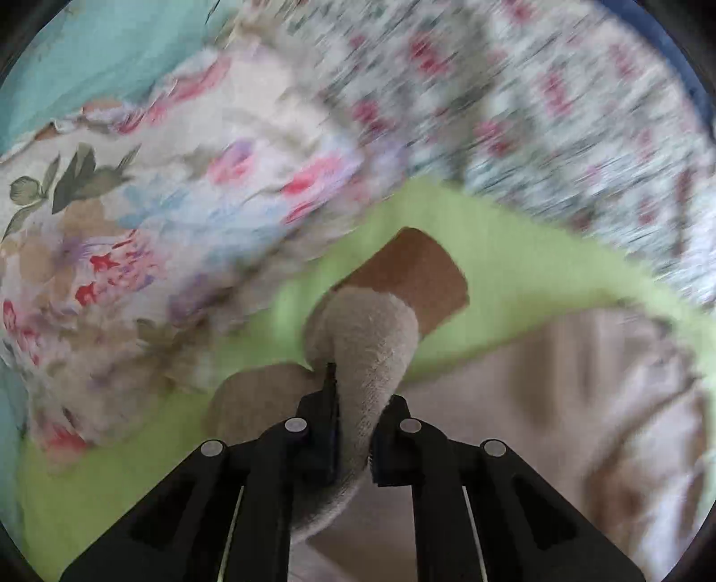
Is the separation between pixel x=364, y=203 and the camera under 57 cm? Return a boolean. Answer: True
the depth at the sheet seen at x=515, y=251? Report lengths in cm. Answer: 25.8 cm.
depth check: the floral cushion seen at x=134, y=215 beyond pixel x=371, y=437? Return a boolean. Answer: True
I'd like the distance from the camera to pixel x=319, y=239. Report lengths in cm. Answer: 23.4 cm.
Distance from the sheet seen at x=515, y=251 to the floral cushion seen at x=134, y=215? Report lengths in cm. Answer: 33.1 cm.
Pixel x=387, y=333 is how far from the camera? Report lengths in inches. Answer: 4.5 in.
